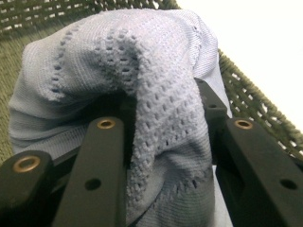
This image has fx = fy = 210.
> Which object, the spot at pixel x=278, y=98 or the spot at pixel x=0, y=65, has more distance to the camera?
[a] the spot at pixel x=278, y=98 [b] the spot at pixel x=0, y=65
[a]
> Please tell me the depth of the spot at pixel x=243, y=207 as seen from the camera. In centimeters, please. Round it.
6 cm.
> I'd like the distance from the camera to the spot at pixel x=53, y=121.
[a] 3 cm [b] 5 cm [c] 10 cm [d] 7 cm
[c]
